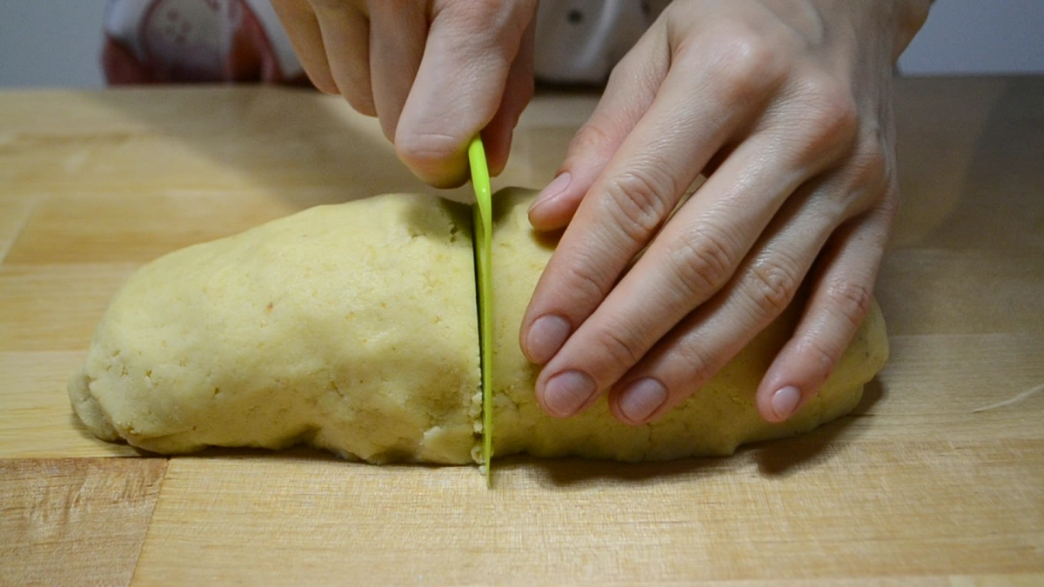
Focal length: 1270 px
<question>What's the minimum gripper opening that fits around the pale yellow dough? [centimeters]</question>
<answer>8</answer>
<question>Estimate the camera's range to the pale yellow dough. [centimeters]</question>
<answer>39</answer>
<question>Before I go further, how long is the pale yellow dough? [centimeters]</question>
<answer>24</answer>
